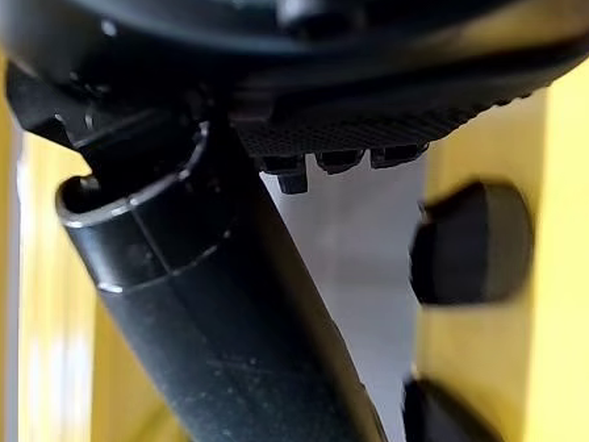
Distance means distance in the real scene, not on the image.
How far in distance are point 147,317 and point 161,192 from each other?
2.1 cm

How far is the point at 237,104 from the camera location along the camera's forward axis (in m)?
0.062

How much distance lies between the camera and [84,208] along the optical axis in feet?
0.200

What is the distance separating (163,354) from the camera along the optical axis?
64 mm

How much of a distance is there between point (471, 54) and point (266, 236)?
40 millimetres

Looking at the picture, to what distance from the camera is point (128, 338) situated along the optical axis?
0.218 ft

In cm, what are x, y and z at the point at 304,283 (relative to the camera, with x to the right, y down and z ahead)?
(0.2, 1.1, 7.0)

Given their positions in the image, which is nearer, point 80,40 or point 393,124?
point 80,40

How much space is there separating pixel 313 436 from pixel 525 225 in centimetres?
38.3

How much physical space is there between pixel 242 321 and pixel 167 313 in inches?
0.46

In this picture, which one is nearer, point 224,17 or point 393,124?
point 224,17

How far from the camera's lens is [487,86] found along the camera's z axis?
6.6 centimetres

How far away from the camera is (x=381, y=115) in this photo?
0.244 feet

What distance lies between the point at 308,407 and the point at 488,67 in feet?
0.205

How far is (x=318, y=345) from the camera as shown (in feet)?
0.230

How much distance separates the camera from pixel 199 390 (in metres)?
0.066

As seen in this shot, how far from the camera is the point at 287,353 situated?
0.066 meters

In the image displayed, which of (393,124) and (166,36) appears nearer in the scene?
(166,36)

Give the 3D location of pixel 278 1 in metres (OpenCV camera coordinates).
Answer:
(-0.002, -0.025, 0.049)

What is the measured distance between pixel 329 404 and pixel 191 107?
5.6 centimetres

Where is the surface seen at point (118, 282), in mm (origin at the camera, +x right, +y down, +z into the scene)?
(-27, 9, 60)
